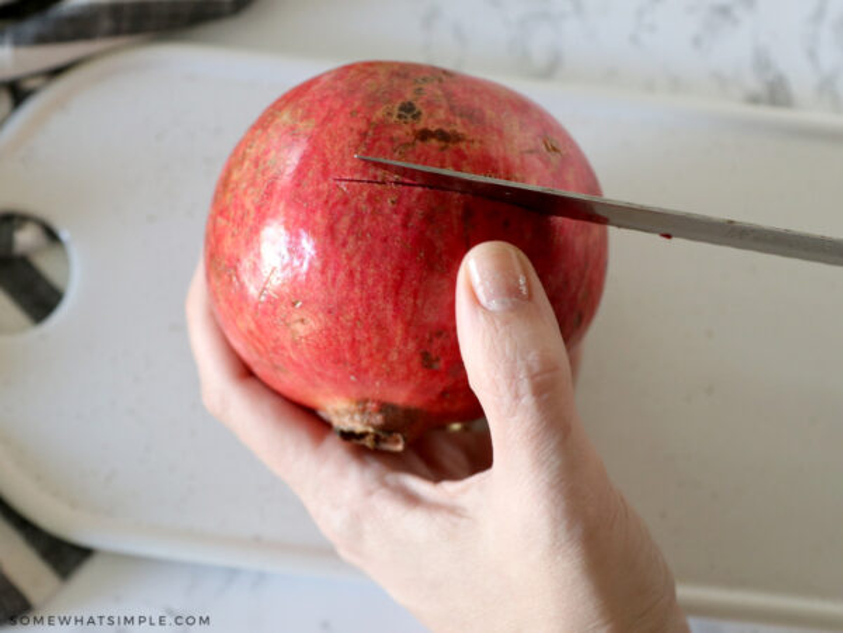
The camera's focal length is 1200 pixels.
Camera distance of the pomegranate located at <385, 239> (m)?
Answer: The pomegranate located at <385, 239> has a depth from the camera of 0.286 m.
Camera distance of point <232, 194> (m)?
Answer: Point <232, 194> has a depth from the camera of 0.307 m.
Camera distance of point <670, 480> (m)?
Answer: Point <670, 480> has a depth from the camera of 0.410 m.
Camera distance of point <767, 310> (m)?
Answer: Point <767, 310> has a depth from the camera of 0.419 m.
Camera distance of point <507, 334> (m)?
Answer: Point <507, 334> has a depth from the camera of 0.280 m.
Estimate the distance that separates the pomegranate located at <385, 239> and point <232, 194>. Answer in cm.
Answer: Between the pomegranate located at <385, 239> and point <232, 194>, the distance is 4.7 cm.
